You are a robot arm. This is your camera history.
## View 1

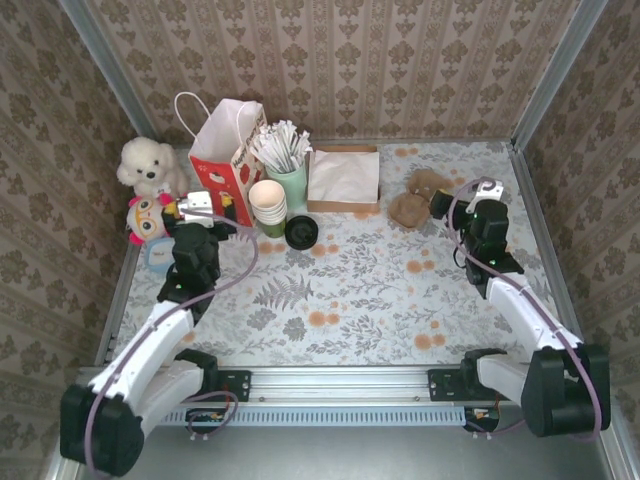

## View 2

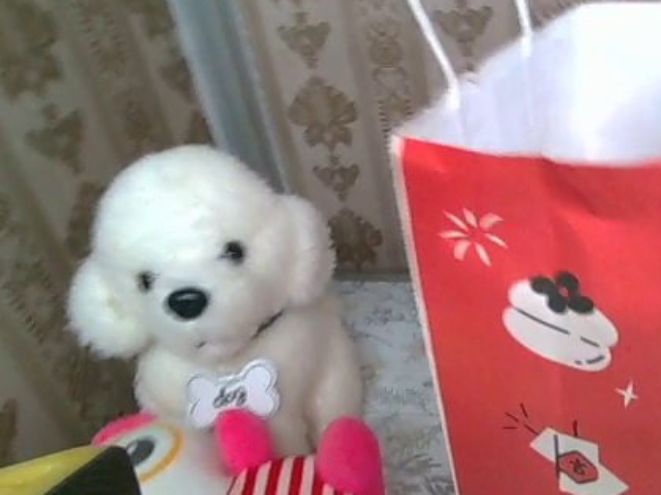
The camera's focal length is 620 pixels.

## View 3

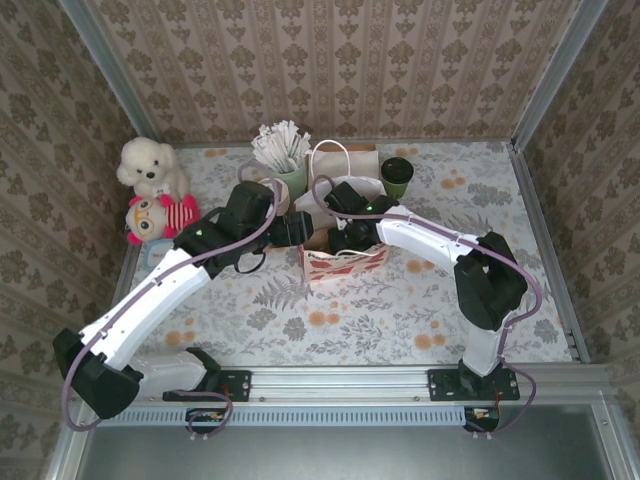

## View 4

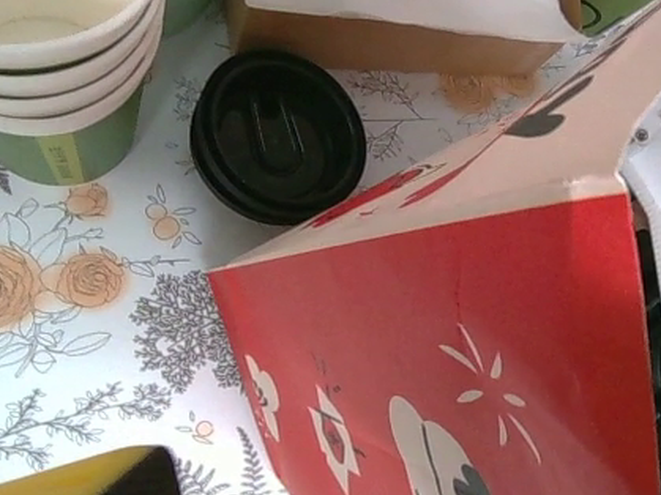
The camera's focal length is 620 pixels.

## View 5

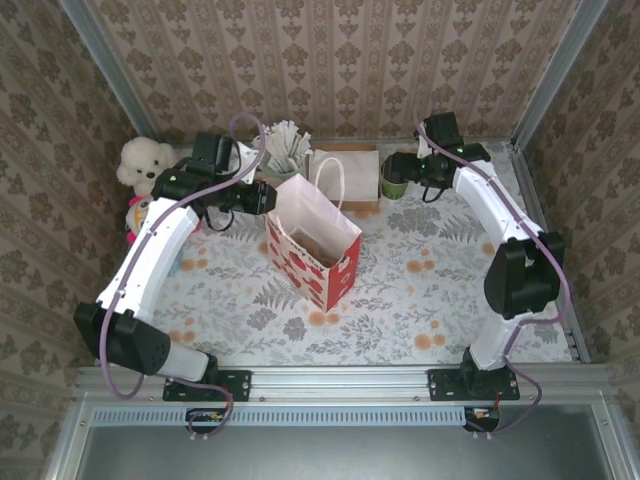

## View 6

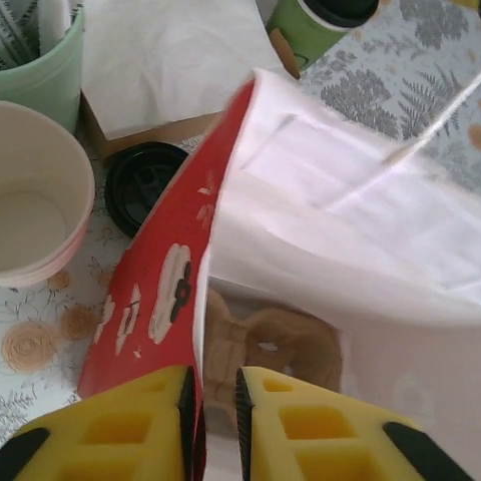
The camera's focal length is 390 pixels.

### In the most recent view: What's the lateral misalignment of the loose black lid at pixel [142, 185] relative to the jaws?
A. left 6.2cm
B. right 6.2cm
A

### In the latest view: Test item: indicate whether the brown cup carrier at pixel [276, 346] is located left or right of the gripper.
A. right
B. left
A

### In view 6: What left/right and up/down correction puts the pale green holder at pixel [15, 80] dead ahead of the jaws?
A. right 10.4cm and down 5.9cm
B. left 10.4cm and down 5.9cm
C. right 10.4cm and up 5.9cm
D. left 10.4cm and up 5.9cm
D

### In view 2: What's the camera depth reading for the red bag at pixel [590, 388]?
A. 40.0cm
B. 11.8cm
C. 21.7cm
C

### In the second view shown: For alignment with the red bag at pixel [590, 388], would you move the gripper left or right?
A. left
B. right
B

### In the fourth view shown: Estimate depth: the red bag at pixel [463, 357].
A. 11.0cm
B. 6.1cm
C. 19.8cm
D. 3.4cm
A

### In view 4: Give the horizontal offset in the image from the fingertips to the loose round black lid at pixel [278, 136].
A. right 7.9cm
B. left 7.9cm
B

